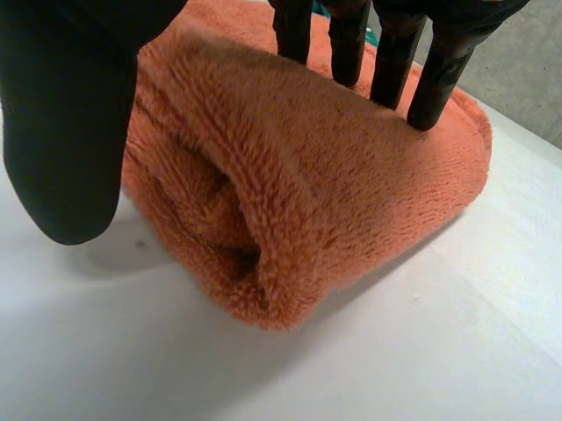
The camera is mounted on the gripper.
How much depth separates the table at 438,334 from point 519,163 (m)?
Answer:
about 0.239 m
How much depth separates point 54,275 from point 488,349 (m)?
Answer:
about 0.034 m
distance from the table at 438,334 to point 251,344 (m)?
Answer:
about 0.077 m
Please compute the straight-line distance between point 408,374 and point 340,351. Use m.
Answer:
about 0.026 m
Q: distance between point 350,391 and point 519,163 (m)?
Answer:
about 0.377 m
From point 54,275, how far is point 488,349 (m)?
Answer:
about 0.162 m
Looking at this photo, what's the depth of point 251,344 (m)?
Answer:
about 0.108 m
